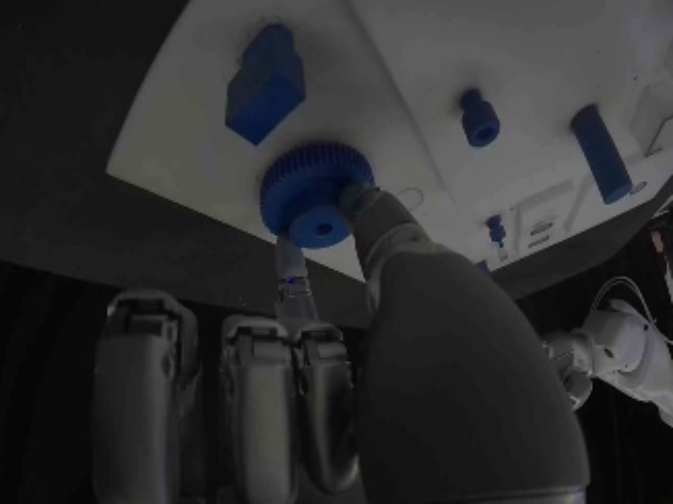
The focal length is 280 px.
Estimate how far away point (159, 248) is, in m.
0.161
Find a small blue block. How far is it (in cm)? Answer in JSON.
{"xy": [267, 85], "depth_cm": 6.1}
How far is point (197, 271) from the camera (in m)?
0.198
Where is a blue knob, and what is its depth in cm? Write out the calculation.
Position in the image: (479, 124)
Edge pixels: (468, 92), (488, 144)
Size in the image = sqrt((488 - 468)**2 + (144 - 92)**2) = 56 px
Actual size ~ 1.7 cm
Depth = focal length * actual size / size in the image = 280 * 1.7 / 56 = 8.5 cm
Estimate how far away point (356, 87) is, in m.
0.096
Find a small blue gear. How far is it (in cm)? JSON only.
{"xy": [302, 193], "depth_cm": 12.4}
